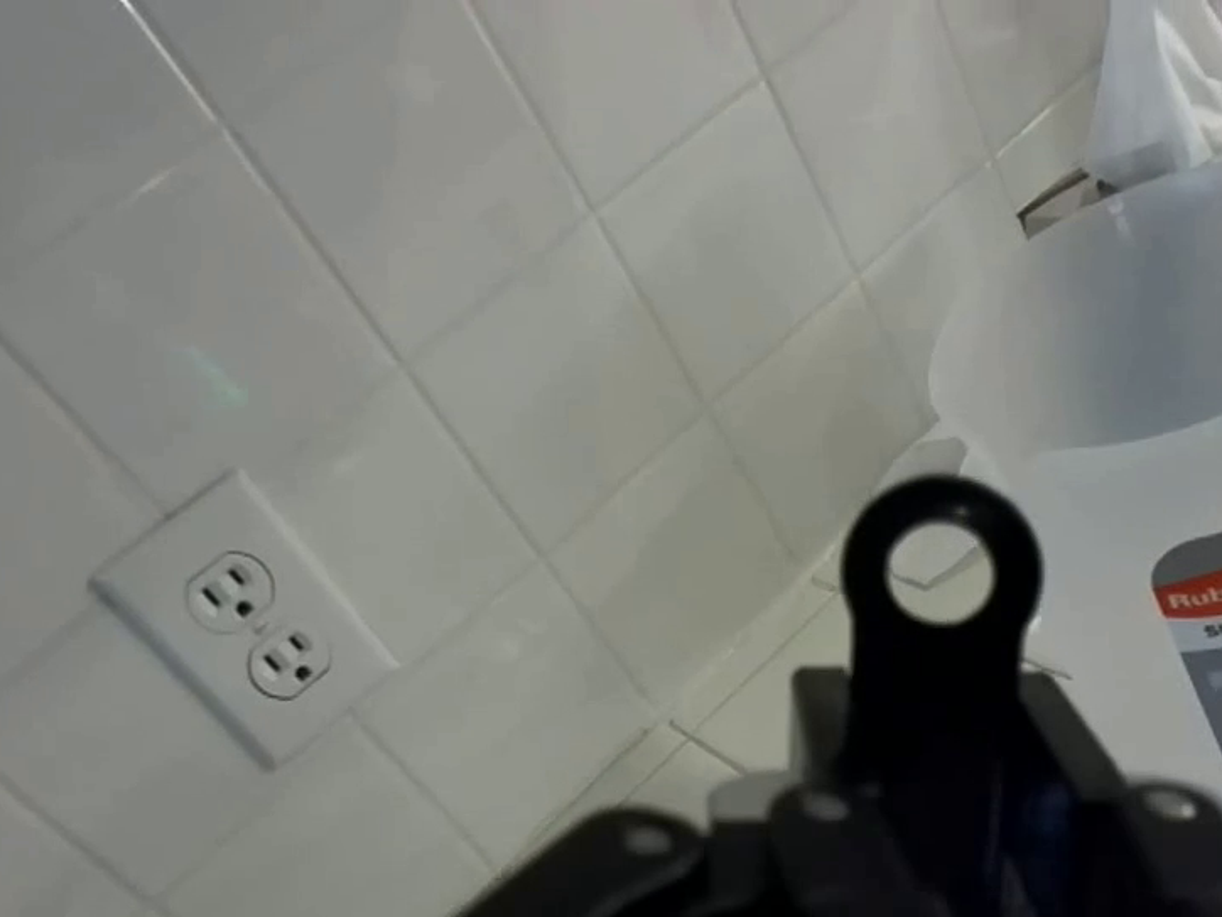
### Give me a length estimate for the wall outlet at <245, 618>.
11.2 cm

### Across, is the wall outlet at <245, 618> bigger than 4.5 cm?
Yes

